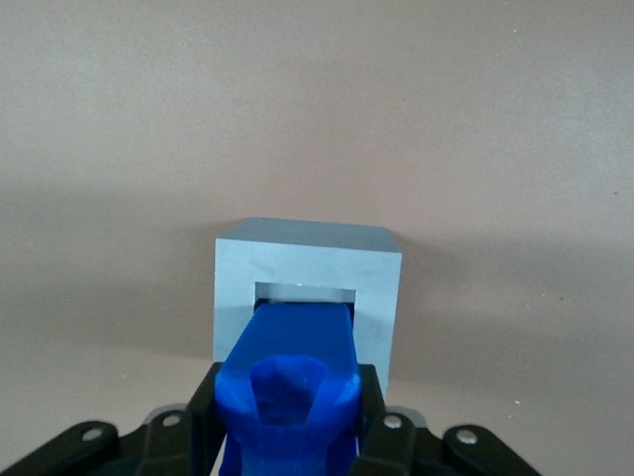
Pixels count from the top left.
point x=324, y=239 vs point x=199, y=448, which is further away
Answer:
That's point x=324, y=239.
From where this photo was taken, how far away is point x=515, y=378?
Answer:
11 in or so.
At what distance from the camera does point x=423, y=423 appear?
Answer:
It's 4 in away.
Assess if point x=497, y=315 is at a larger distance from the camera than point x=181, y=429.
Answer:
Yes
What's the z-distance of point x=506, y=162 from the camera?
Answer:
That's 10 in.
